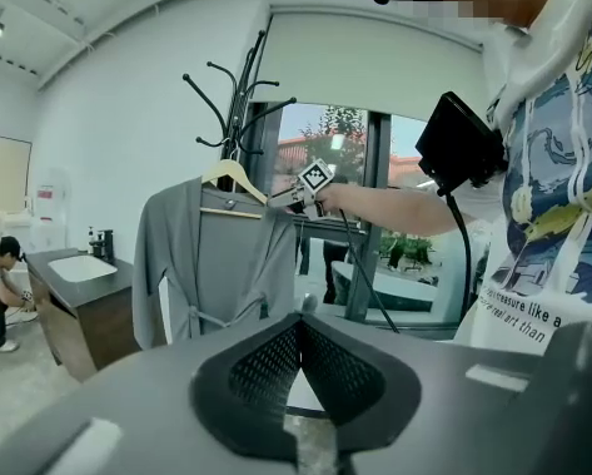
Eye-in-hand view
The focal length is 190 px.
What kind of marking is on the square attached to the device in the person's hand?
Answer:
A black-and-white square marker pattern
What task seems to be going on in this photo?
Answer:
Hanging clothing on a coat rack
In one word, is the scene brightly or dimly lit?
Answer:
Brightly
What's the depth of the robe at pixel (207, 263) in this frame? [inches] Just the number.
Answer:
20.7
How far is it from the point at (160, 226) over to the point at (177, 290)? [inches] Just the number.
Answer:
7.3
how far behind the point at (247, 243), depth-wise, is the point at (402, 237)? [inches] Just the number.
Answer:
22.3
